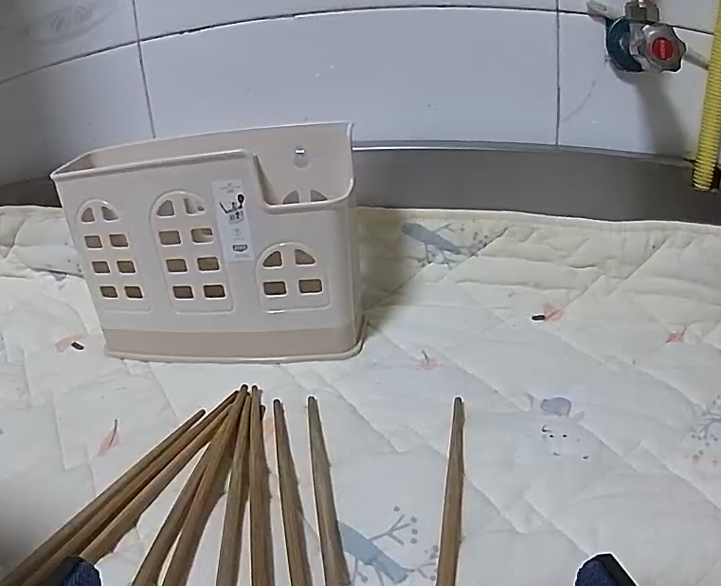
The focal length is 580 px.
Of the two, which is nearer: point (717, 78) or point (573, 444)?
point (573, 444)

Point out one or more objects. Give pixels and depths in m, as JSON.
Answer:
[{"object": "beige plastic utensil holder", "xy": [207, 247], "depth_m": 0.345}, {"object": "quilted cream cloth", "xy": [572, 360], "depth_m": 0.360}]

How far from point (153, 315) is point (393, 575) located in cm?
24.1

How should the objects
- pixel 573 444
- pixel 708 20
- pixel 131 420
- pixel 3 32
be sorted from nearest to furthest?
pixel 573 444 < pixel 131 420 < pixel 708 20 < pixel 3 32

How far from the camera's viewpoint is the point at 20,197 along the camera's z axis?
478 mm

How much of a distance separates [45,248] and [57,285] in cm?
3.7

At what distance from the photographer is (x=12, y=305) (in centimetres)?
46.5

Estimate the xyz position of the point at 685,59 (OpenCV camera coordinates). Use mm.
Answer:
(249, -192, 377)

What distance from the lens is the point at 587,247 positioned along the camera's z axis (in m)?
0.419

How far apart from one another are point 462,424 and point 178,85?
1.146ft

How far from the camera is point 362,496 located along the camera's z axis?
10.44 inches

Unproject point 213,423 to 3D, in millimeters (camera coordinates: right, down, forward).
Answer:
(-84, 73, 318)

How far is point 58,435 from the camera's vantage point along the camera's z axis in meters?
0.320

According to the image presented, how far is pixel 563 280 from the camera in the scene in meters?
0.422

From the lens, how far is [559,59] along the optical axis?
399 mm

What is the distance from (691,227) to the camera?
0.404 metres

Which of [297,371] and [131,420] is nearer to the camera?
[131,420]

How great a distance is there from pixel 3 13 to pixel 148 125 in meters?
0.196
